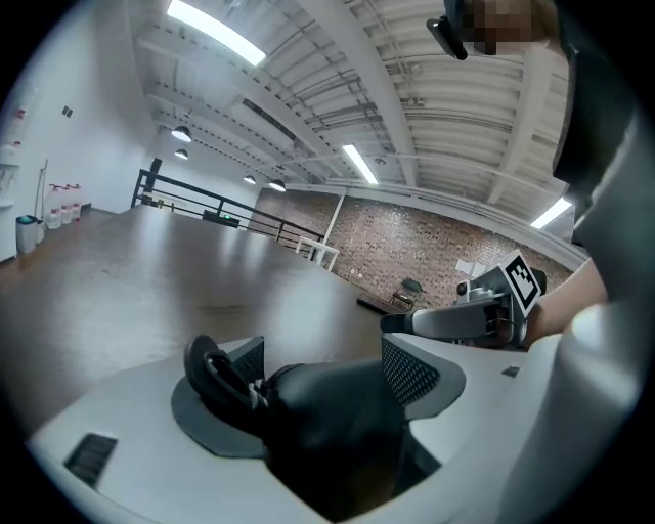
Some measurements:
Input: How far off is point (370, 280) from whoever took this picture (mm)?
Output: Around 3869 mm.
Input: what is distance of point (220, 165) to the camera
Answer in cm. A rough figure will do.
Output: Around 459 cm.
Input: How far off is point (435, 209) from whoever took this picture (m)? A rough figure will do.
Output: Around 3.09 m.
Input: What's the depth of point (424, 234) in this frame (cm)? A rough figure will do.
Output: Around 323 cm.
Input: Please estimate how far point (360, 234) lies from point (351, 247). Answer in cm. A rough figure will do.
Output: Around 44 cm.
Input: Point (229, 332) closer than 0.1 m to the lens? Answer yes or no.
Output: No.
